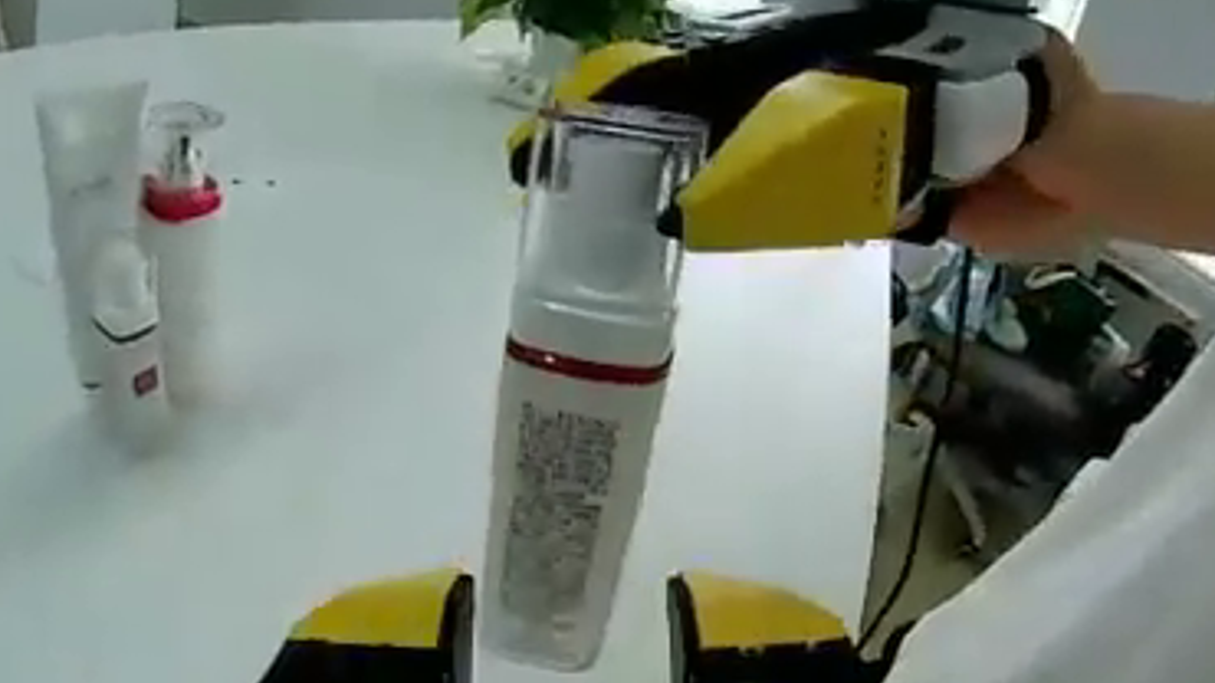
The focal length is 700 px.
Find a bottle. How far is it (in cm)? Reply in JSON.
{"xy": [589, 326], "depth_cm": 11.3}
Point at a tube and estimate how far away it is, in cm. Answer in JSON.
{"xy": [87, 123], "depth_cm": 24.8}
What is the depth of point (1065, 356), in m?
1.379
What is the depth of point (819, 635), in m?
0.081
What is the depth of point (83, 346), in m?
0.277
